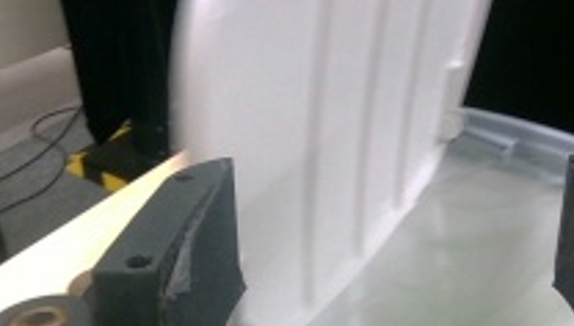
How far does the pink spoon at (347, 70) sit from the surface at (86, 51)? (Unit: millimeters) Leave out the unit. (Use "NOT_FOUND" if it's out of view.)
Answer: NOT_FOUND
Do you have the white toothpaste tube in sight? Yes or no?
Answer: No
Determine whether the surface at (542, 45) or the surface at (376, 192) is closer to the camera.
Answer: surface at (376, 192)
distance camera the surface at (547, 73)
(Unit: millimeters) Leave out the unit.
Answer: 965
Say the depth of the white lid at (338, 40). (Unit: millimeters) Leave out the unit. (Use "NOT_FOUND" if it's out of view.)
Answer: 165
